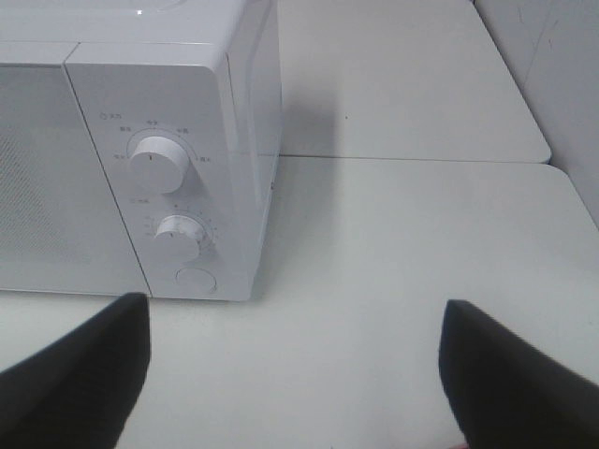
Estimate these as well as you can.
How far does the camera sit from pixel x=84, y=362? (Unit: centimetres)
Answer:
About 8.4 cm
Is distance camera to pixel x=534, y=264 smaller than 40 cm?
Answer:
No
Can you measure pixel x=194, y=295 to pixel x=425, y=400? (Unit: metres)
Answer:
About 0.218 m
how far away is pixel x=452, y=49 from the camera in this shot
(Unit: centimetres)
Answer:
About 83.1 cm
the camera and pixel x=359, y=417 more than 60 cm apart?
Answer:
No
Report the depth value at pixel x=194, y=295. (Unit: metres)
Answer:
About 0.431 m
